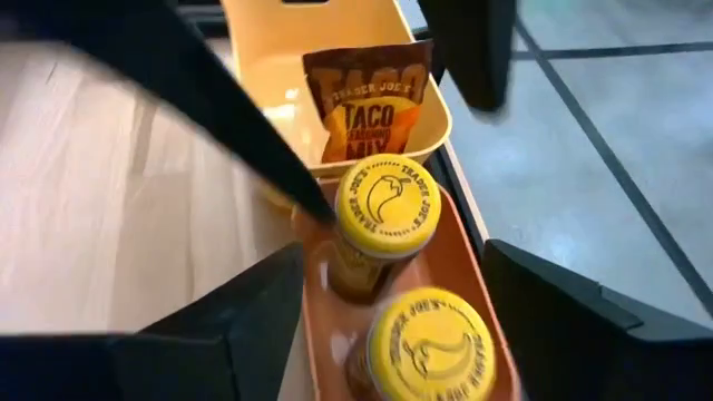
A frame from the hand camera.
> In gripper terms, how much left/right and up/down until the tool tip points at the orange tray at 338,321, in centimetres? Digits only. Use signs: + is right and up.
(-2.2, -9.9)
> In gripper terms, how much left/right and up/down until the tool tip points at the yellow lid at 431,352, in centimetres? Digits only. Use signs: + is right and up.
(1.7, -4.2)
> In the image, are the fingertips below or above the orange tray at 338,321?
above
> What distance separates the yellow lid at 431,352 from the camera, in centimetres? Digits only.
13.1
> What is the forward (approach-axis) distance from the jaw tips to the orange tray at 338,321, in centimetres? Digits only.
9.6
